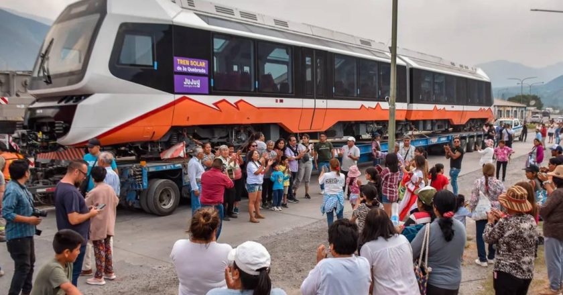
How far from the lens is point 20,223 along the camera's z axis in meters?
4.73

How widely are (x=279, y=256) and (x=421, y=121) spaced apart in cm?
1561

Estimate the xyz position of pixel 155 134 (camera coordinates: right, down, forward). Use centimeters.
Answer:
(-260, -27, 927)

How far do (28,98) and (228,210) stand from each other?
7828 millimetres

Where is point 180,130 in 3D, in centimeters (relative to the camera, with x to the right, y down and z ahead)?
(-225, -38, 1007)

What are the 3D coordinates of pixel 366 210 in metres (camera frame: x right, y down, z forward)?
(0.97, 0.71, 5.13)

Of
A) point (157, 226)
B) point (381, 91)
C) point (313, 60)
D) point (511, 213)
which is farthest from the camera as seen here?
point (381, 91)

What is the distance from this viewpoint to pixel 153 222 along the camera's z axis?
29.0ft

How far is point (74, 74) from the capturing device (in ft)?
27.7

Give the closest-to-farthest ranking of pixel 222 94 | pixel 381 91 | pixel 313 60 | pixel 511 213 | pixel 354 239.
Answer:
pixel 354 239 → pixel 511 213 → pixel 222 94 → pixel 313 60 → pixel 381 91

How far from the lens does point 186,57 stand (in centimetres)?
962

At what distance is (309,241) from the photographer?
7.46m

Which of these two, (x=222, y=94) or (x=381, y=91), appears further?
(x=381, y=91)

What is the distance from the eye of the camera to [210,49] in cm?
1012

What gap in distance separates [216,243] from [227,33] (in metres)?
7.98

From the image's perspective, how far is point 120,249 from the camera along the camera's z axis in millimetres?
7066

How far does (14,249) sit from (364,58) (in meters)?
12.8

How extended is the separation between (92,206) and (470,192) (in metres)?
9.92

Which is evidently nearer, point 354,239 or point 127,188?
point 354,239

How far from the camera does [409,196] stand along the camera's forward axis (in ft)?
22.0

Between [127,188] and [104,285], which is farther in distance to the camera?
[127,188]

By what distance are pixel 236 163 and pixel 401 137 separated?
11557mm

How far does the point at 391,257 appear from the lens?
11.1ft
